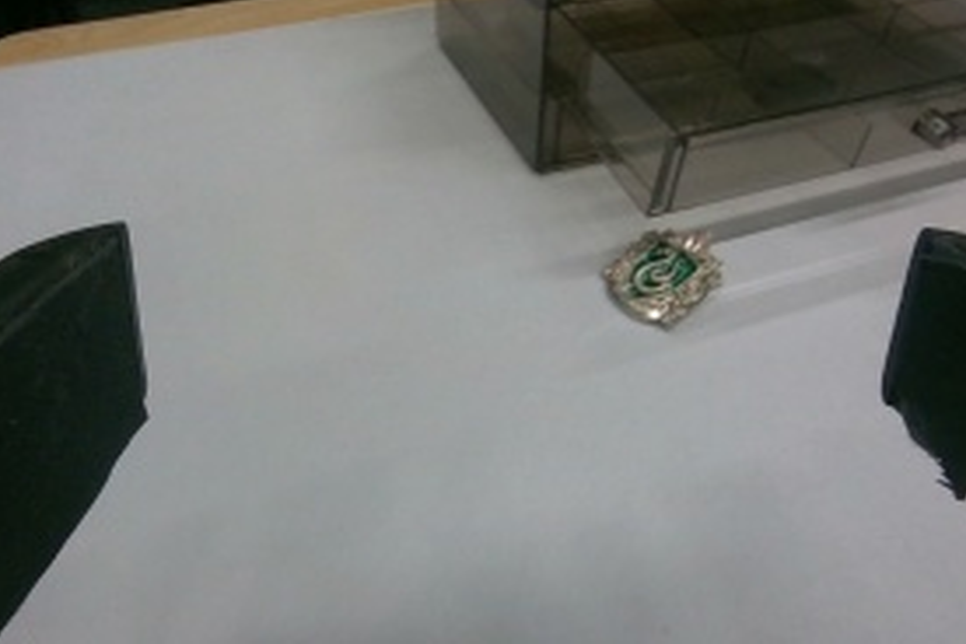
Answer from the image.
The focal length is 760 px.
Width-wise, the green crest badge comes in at 38 mm.
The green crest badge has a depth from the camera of 254 mm.
